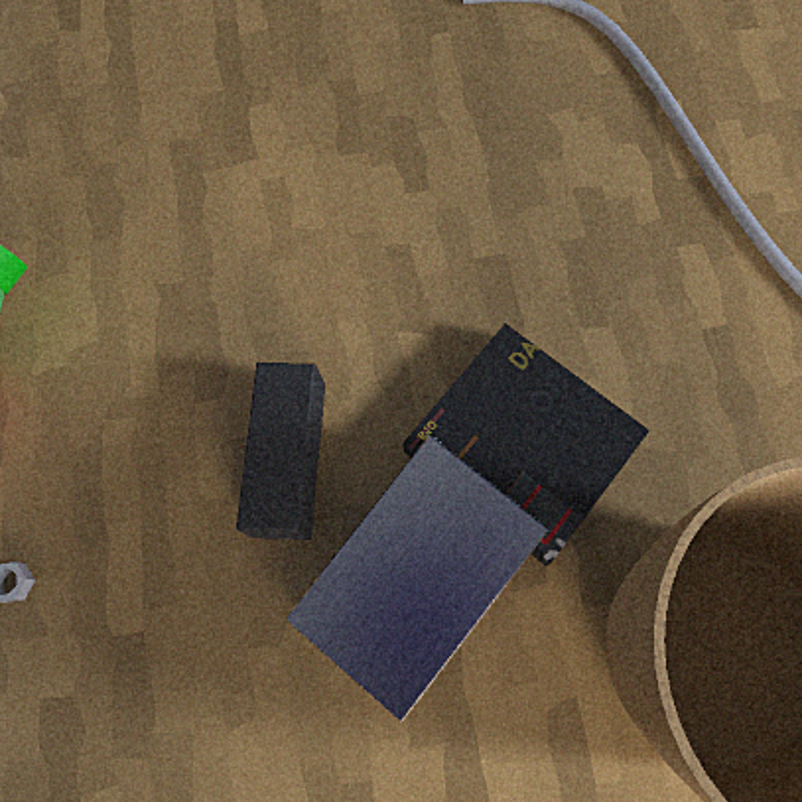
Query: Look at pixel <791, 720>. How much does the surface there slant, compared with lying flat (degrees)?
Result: 0
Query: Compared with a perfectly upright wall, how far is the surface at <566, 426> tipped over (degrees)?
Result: 90
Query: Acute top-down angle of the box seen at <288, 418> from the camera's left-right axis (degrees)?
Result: 87
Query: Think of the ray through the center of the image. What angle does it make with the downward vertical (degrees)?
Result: 17
